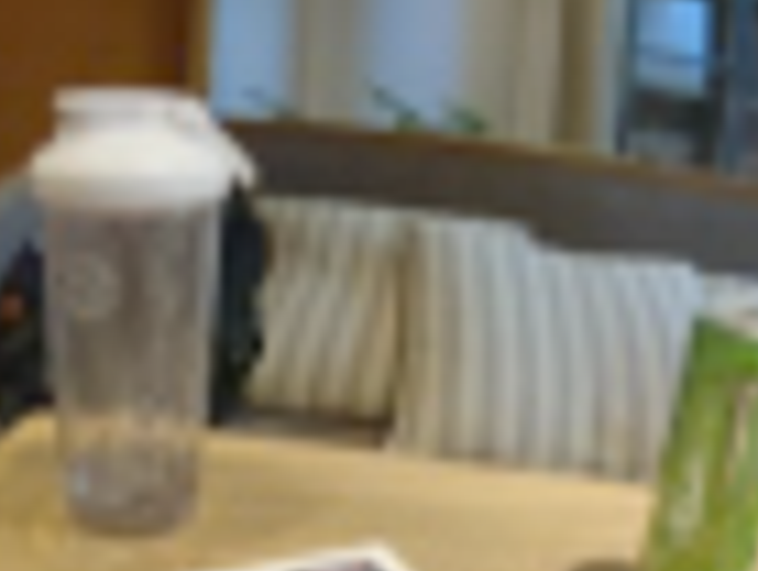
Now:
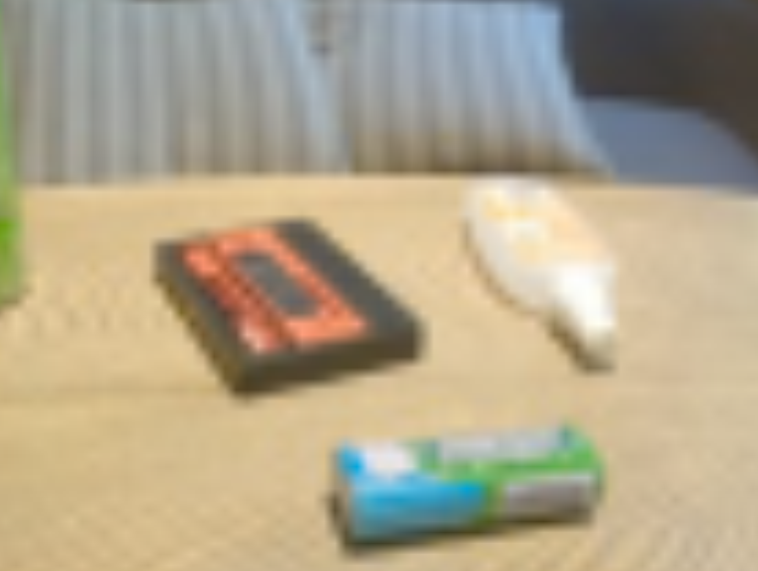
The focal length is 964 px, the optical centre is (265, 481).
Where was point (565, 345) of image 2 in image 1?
out of view
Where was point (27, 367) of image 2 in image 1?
out of view
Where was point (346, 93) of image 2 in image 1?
hidden
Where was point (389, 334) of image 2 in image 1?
out of view
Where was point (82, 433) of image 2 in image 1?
out of view
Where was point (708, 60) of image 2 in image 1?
out of view
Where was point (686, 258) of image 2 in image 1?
out of view
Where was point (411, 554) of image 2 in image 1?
out of view
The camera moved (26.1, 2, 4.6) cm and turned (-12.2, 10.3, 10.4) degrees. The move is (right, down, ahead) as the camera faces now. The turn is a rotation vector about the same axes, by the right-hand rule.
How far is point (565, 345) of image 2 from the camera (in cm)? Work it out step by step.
In image 1: out of view, so can't triangulate
Estimated depth ≈ 38.4 cm
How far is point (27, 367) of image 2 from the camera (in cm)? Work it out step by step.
In image 1: out of view, so can't triangulate
Estimated depth ≈ 37.6 cm
